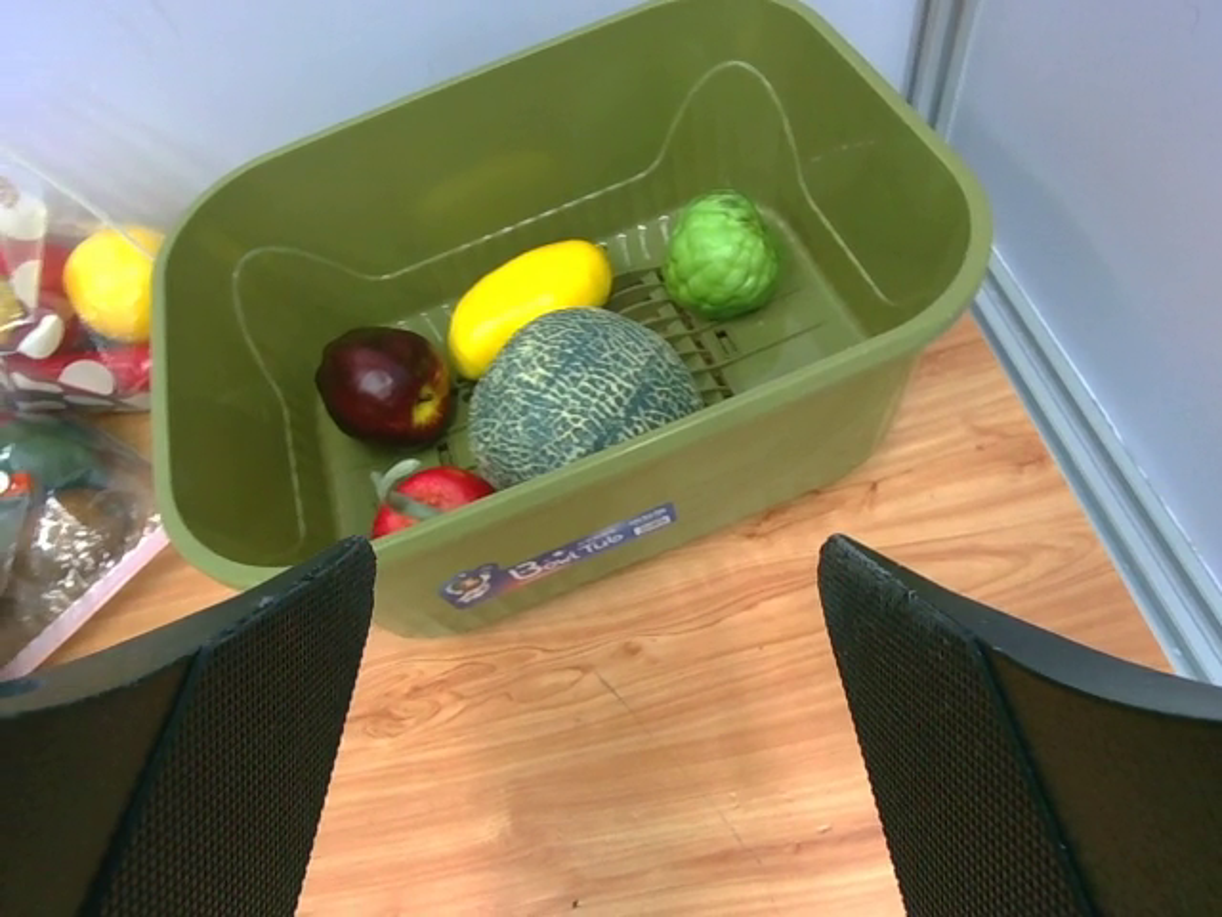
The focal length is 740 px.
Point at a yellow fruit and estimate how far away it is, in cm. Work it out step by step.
Position in the image: (562, 276)
Endpoints: (450, 344), (603, 255)
Apparent size = sqrt((603 - 450)**2 + (344 - 255)**2) = 177 px
True size ~ 11.2 cm
Depth = focal length * true size / apparent size = 740 * 11.2 / 177 = 46.8 cm
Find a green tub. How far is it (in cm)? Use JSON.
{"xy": [587, 134], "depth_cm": 46.9}
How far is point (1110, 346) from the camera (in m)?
0.44
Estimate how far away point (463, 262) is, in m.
0.51
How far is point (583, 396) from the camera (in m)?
0.33
